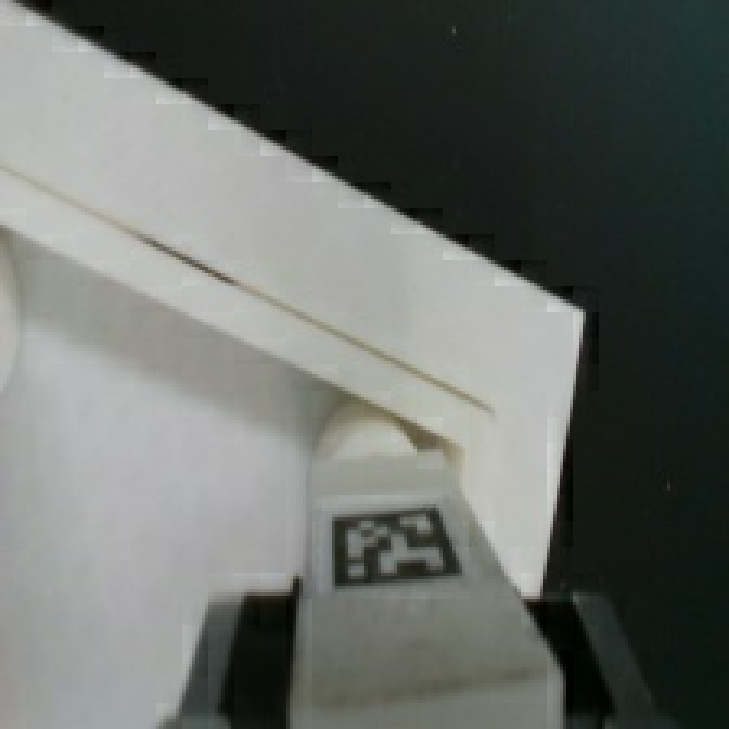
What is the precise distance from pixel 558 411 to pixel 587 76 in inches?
2.62

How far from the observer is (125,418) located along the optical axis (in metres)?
0.147

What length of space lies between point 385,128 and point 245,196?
50 millimetres

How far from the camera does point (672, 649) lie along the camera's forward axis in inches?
7.08

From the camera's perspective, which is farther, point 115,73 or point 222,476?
point 222,476

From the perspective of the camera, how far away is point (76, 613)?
0.486 feet

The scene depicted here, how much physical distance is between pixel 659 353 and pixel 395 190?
9.5 centimetres

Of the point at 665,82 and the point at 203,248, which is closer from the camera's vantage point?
the point at 203,248

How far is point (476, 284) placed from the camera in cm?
13.3

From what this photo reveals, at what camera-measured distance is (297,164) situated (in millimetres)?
125

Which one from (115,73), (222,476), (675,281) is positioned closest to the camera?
(115,73)

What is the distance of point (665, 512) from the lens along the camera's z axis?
0.579 ft

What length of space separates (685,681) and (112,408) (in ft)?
0.642

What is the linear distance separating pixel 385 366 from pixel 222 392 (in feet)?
0.167

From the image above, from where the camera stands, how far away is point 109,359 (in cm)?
14.5

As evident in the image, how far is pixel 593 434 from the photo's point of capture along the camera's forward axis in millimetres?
171

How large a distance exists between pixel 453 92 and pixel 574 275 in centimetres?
5.1

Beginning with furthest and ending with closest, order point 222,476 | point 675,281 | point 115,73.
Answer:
1. point 675,281
2. point 222,476
3. point 115,73

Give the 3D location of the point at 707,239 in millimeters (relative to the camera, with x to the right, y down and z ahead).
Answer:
(114, -23, 173)

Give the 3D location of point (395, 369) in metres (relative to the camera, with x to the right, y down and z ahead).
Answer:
(0.007, 0.002, 0.131)

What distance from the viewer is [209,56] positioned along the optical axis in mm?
147

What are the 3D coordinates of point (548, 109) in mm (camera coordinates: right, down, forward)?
(56, -44, 163)

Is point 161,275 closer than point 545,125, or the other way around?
point 161,275
